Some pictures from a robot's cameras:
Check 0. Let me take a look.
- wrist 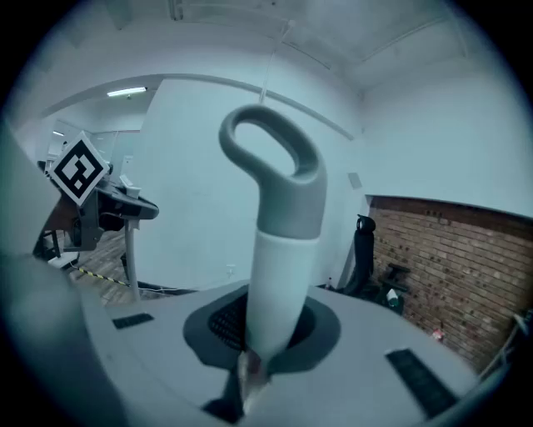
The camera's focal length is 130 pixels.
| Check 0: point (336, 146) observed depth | 1.29 m. |
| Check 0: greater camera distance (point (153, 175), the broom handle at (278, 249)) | Point (153, 175). |
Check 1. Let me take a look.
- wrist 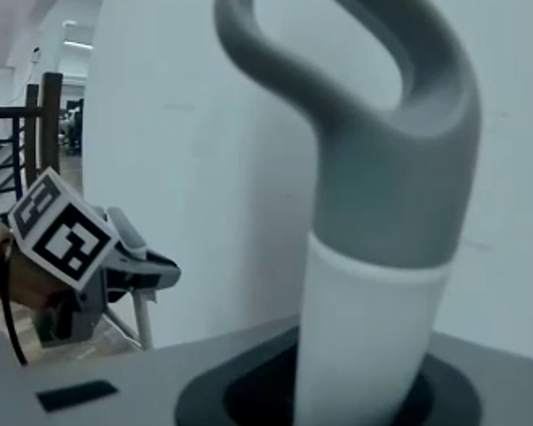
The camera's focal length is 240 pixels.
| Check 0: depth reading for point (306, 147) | 0.07 m. |
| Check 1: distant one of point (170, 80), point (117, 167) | Point (117, 167). |
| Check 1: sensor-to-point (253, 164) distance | 0.48 m. |
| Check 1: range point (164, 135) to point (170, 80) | 0.14 m. |
